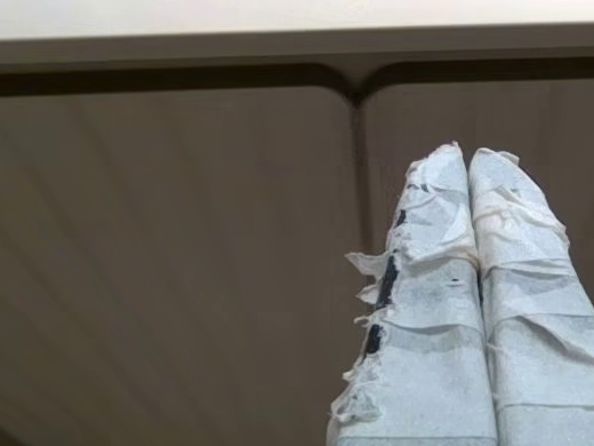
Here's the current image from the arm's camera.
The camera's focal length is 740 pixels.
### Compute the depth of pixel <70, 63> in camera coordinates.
The camera is 39.0 cm from pixel <70, 63>.

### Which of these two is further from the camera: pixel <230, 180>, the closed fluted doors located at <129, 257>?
The closed fluted doors located at <129, 257>.

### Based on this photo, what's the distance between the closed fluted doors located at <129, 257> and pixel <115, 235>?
My estimate is 2.9 cm.

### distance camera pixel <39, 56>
That's 37.7 cm.

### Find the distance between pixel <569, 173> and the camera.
Looks like 42.9 cm.

